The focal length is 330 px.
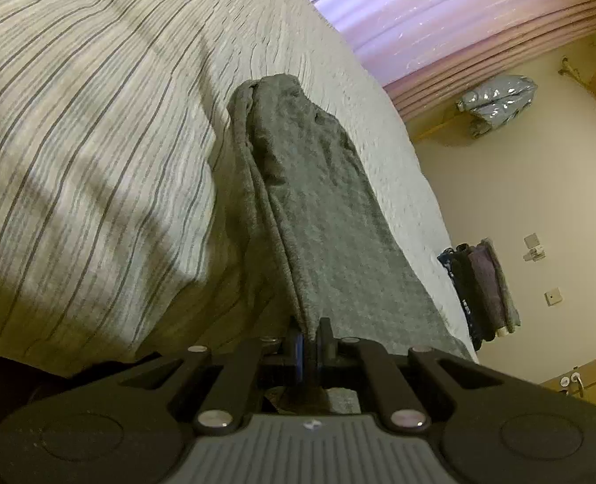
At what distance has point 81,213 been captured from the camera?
13.2cm

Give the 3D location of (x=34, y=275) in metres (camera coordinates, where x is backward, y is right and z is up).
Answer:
(-0.116, -0.123, -0.015)

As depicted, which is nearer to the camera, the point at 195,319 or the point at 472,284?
the point at 195,319

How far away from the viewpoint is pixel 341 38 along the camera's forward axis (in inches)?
52.16

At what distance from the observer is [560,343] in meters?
1.358

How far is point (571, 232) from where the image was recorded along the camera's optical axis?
4.976ft

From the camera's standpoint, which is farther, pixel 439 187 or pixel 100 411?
pixel 439 187

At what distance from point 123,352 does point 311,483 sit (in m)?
0.154

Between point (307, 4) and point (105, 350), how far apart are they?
131.7 centimetres

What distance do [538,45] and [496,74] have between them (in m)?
0.478

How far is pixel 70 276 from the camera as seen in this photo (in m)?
0.130

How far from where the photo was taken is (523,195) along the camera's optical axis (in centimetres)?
181.5

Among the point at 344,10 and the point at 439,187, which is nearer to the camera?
the point at 344,10

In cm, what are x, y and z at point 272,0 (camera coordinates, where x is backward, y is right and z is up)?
(-64.3, -7.0, 58.6)

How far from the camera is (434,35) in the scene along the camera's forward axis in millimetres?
1717

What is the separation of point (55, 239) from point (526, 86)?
8.821 feet

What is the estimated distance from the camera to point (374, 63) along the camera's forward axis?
1.930 metres

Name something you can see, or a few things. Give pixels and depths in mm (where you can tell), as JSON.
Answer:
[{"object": "grey garment", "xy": [318, 210]}, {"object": "striped bed", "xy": [75, 139], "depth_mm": 130}]
